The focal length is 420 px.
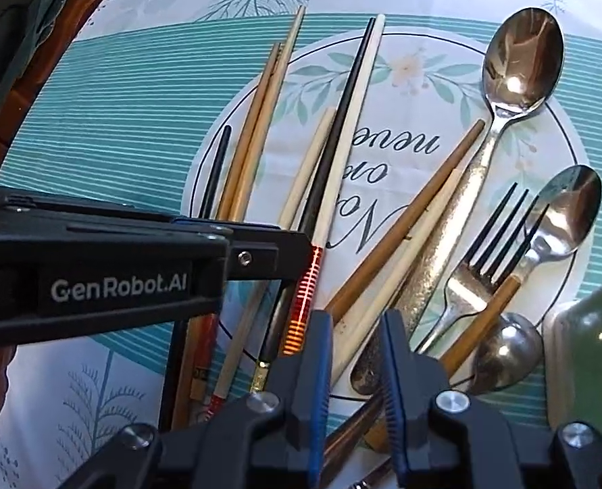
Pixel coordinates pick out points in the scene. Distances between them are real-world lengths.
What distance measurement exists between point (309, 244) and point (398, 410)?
0.098 meters

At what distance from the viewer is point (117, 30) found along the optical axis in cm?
32.0

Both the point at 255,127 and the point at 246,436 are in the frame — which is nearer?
the point at 246,436

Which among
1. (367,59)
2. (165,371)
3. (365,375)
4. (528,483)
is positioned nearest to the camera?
(528,483)

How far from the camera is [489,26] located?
209mm

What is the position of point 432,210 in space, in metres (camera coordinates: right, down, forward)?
(0.058, -0.015, 0.178)

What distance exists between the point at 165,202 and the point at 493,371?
7.48 inches

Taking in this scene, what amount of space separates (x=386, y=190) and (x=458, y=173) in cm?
3.5

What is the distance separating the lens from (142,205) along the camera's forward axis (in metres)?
0.235

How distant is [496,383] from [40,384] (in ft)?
0.839

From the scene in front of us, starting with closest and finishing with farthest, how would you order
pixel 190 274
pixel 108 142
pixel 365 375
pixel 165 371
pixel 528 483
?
pixel 528 483
pixel 190 274
pixel 365 375
pixel 165 371
pixel 108 142

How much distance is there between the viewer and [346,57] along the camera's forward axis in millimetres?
229

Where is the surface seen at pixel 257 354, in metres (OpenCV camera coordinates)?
(-0.019, 0.048, 0.175)

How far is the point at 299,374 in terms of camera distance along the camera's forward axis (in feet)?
0.314

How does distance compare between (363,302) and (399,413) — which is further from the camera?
(363,302)

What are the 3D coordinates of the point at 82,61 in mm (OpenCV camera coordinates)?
(-210, -164, 322)

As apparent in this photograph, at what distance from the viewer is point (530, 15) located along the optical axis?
0.553ft

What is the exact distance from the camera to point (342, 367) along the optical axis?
0.165m

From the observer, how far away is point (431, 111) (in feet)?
0.661

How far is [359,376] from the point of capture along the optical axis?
162mm

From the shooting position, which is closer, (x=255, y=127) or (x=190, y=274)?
(x=190, y=274)

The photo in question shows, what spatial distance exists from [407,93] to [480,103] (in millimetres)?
41

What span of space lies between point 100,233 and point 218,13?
0.249 metres
